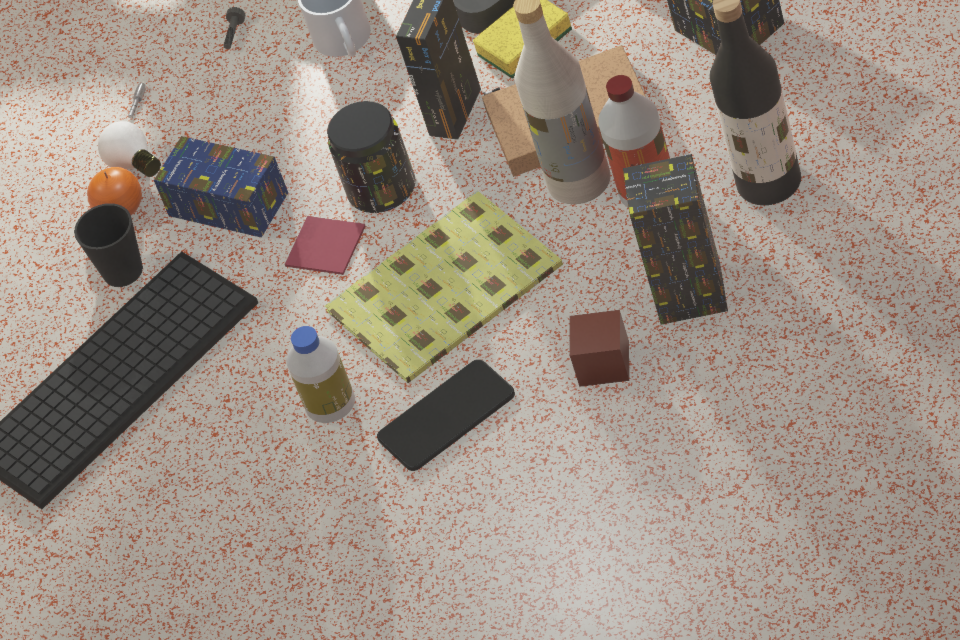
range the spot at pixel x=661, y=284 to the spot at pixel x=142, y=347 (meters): 0.6
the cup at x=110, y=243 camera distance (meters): 4.5
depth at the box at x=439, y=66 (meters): 4.5
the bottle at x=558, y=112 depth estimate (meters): 4.3
